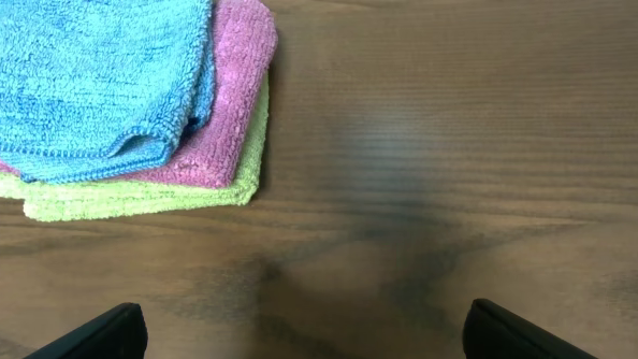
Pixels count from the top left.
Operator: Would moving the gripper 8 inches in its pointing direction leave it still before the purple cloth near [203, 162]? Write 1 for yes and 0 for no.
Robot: 0
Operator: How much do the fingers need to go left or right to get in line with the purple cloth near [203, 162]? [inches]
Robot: left: 1.8 inches
